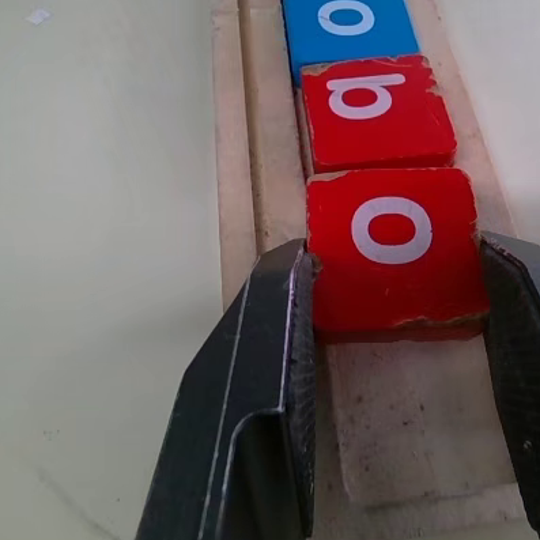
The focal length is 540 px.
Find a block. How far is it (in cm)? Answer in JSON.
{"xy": [342, 19], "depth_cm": 13.1}
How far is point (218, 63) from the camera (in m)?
0.13
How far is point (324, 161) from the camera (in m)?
0.11
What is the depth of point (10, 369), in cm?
10.0
